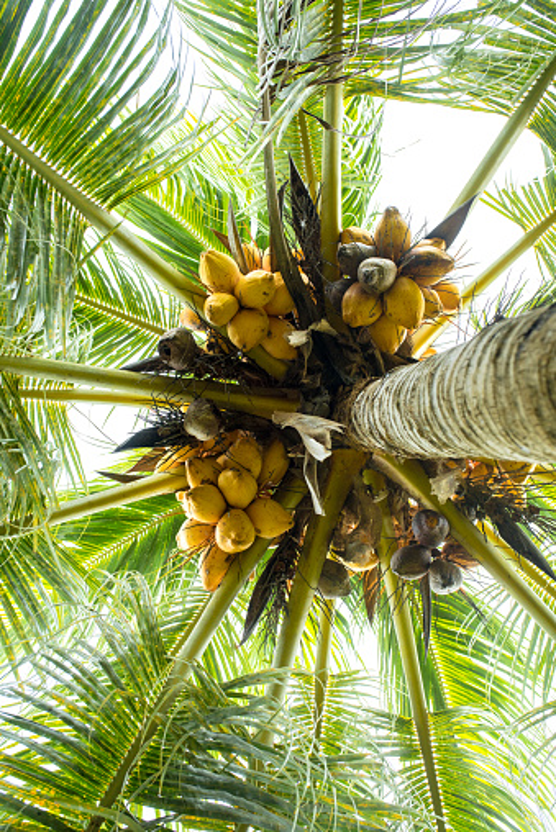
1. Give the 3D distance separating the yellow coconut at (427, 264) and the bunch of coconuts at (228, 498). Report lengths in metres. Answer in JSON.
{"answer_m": 1.24}
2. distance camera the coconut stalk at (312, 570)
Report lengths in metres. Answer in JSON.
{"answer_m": 3.33}
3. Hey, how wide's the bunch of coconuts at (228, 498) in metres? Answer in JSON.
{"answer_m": 0.59}
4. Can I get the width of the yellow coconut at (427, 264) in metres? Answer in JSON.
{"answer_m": 0.15}
